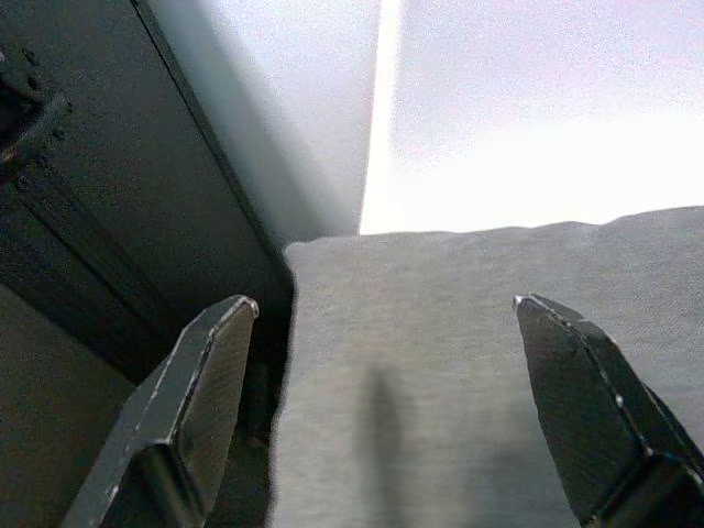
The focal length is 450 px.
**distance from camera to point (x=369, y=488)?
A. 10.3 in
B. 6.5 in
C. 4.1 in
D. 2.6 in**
B.

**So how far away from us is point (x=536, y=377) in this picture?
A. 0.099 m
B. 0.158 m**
A.

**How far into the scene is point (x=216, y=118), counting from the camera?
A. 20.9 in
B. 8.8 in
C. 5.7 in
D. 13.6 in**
A.

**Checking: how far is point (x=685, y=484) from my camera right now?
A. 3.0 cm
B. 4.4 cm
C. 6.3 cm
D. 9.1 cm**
C.

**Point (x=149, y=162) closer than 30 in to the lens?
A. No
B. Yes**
B.

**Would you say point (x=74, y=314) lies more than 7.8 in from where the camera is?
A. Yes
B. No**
A.

